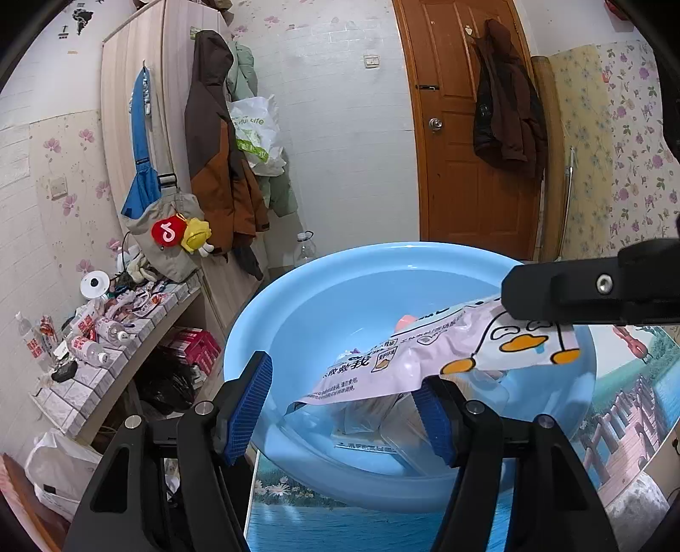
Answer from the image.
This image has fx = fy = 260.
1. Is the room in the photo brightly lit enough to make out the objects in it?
Yes, the room is well lit and its objects are easy to make out.
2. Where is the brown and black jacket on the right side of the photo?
Hanging on the wooden door
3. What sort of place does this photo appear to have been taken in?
It looks like a lived-in room in a home, with patterned wallpaper and a cluttered shelf.
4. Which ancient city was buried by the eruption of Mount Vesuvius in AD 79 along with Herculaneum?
Pompeii was buried along with Herculaneum by that eruption.
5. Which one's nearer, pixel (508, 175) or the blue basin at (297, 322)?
The blue basin at (297, 322).
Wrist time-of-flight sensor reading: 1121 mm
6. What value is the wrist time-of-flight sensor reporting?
1121 mm
